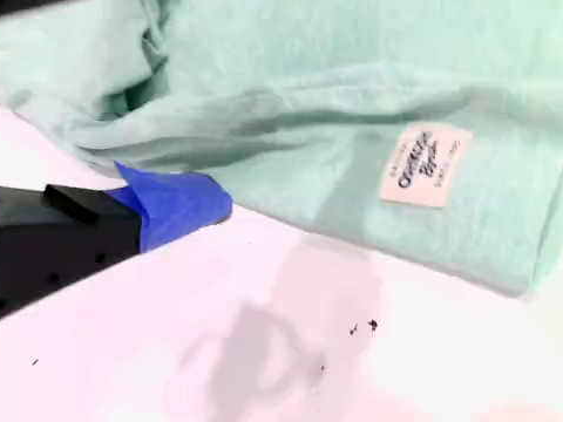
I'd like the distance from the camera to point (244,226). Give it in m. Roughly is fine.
0.16 metres
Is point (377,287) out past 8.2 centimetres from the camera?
yes
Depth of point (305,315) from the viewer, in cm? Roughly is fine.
15 centimetres
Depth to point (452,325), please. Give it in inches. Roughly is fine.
5 inches
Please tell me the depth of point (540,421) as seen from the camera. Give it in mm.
116 millimetres
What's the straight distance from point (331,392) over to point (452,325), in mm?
42 millimetres
